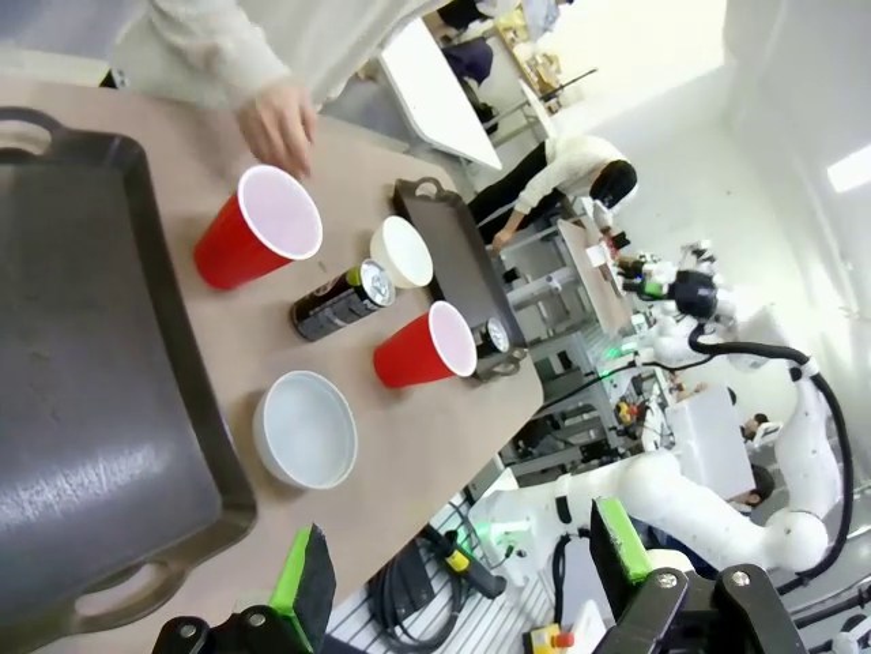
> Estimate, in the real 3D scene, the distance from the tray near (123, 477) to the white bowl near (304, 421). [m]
Approximately 0.203 m.
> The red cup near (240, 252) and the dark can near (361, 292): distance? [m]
Approximately 0.129 m.
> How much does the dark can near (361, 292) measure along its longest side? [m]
Approximately 0.113 m.
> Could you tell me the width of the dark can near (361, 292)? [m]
Approximately 0.047 m.
